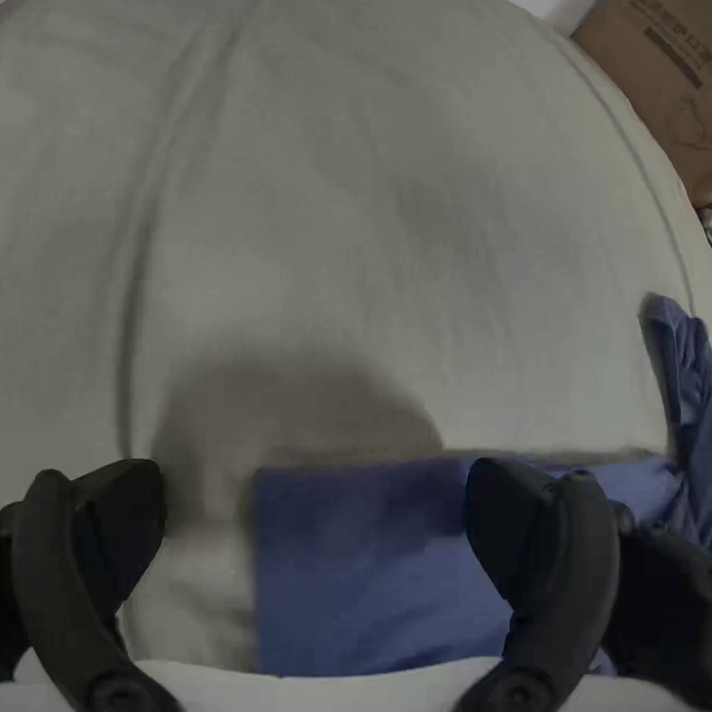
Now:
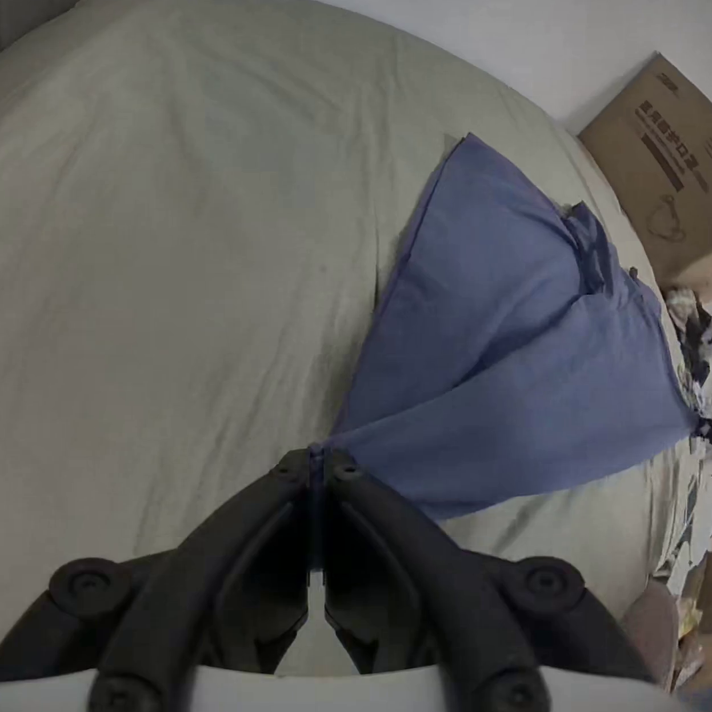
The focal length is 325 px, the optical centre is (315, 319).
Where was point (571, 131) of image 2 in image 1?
[564, 32]
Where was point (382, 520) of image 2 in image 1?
on the gripper
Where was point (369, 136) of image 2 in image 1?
[204, 55]
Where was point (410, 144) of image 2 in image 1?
[281, 46]
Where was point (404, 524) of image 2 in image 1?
on the gripper
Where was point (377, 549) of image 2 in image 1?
on the gripper
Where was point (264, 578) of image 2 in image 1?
on the gripper
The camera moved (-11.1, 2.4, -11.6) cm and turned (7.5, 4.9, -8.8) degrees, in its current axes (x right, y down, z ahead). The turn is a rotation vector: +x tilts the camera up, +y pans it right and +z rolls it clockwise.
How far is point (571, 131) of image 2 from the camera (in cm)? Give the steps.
Same point in image 1: (564, 32)
Lens distortion: too large to triangulate
Depth by eye ≈ 75.1 cm
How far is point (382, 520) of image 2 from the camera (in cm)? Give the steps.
Same point in image 1: it moves with the camera, so can't triangulate
Depth by eye ≈ 6.8 cm
